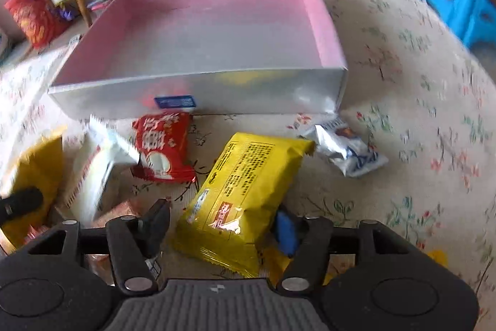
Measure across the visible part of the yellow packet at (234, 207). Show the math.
Actual span ~ 8.0 cm
Opposite edges: (212, 262), (265, 136)
Span in pixels = sqrt((265 - 212)**2 + (262 - 136)**2) = 137 px
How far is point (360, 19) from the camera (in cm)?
25.5
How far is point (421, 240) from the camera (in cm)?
12.6
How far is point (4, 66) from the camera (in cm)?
114.0
